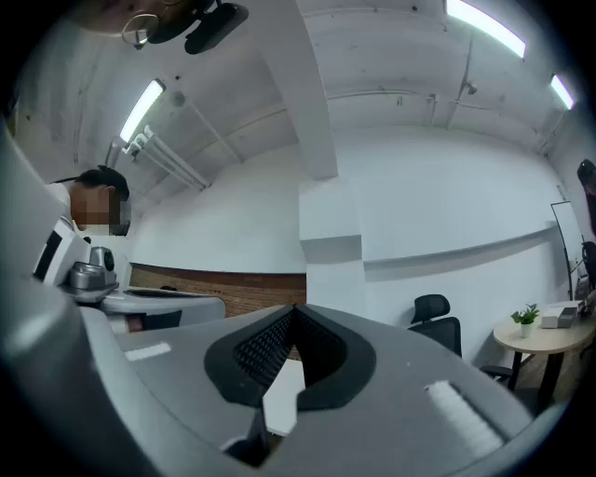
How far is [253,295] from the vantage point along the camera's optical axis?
132.6 cm

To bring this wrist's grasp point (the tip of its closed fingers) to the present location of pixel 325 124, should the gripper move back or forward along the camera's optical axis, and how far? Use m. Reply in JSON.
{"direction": "forward", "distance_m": 0.585}

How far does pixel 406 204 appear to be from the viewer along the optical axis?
0.989 meters

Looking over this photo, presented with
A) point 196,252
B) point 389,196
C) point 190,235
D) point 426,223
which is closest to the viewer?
point 426,223

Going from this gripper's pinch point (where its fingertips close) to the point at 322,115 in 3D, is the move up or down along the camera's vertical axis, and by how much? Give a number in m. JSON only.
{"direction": "up", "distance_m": 0.730}

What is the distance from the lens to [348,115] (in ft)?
4.450

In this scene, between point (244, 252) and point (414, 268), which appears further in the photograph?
point (244, 252)

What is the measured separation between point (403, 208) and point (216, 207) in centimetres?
216.7

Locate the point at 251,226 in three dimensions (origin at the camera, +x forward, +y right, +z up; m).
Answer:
(1.439, -0.481, 0.100)

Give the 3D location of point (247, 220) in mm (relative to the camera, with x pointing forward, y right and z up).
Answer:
(1495, -555, 177)

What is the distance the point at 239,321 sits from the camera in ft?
0.235

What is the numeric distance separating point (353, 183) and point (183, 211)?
8.974ft

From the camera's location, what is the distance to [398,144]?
1219 mm

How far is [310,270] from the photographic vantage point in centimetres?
104.2

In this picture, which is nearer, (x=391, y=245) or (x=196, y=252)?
(x=391, y=245)

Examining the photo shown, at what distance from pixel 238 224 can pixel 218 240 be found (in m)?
0.337

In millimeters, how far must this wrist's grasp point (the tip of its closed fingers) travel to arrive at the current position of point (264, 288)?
1333

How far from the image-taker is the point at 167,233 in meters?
2.120

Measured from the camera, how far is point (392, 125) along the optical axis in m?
1.342

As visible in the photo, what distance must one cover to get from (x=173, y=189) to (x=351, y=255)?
12.315ft

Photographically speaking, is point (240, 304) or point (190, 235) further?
point (190, 235)

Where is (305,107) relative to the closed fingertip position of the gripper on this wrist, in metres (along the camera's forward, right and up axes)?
(0.496, 0.052, 0.748)

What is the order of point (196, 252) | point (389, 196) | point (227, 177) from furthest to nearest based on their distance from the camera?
point (227, 177)
point (196, 252)
point (389, 196)

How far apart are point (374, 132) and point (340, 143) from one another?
479 millimetres

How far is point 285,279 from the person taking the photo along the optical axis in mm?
1275

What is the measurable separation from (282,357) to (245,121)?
2180mm

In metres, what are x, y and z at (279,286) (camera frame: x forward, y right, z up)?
(1.273, -0.167, -0.471)
